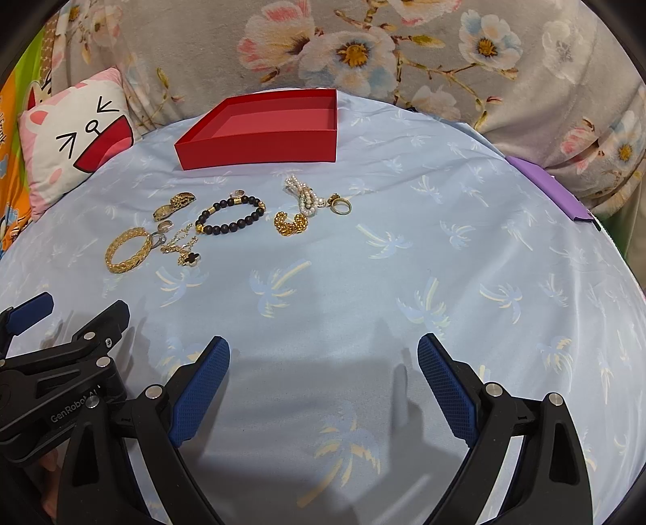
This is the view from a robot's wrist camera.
The spot at pixel (490, 303) sits 16.4 cm from the camera.
Out of the spot at pixel (369, 108) and the spot at pixel (217, 411), the one further from the camera is the spot at pixel (369, 108).
The spot at pixel (189, 182) is at a depth of 29.0 cm.
The distance separating the spot at pixel (137, 201) and the spot at pixel (217, 411) is roughly 30.4 cm.
Of the spot at pixel (137, 201) and the spot at pixel (272, 370), the camera is closer to the spot at pixel (272, 370).
Measured from the camera, the spot at pixel (417, 266) is 19.0 cm away.
The spot at pixel (490, 303) and the spot at pixel (189, 182) are 36.9 cm apart.
